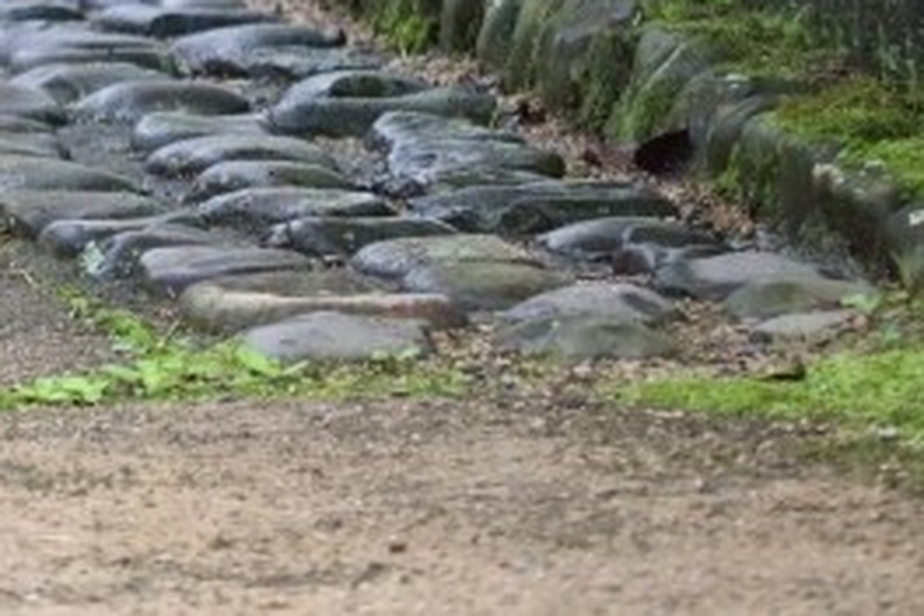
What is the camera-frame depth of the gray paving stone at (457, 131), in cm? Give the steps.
Edge pixels: (365, 138), (526, 137)
Actual size across the line of sight ≈ 23.4 cm
Size in the image = √((526 − 365)² + (138 − 137)²) = 161 px
Focal length ≈ 9110 px
Distance from the camera = focal length × actual size / size in the image = 9110 × 23.4 / 161 = 1324.1 cm
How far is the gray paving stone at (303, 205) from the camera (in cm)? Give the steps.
Edge pixels: (195, 211), (389, 204)
Actual size across the line of sight ≈ 26.2 cm
Size in the image = √((389 − 195)² + (211 − 204)²) = 194 px
Distance from the camera = focal length × actual size / size in the image = 9110 × 26.2 / 194 = 1230.3 cm
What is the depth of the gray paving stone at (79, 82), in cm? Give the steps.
Edge pixels: (18, 82), (157, 73)
Actual size across the line of sight ≈ 21.7 cm
Size in the image = √((157 − 18)² + (82 − 73)²) = 139 px
Distance from the camera = focal length × actual size / size in the image = 9110 × 21.7 / 139 = 1422.2 cm
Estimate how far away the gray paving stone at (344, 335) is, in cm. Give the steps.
Edge pixels: (236, 339), (429, 339)
Actual size across the line of sight ≈ 23.1 cm
Size in the image = 429 − 236 = 193 px
Distance from the camera = focal length × actual size / size in the image = 9110 × 23.1 / 193 = 1090.4 cm
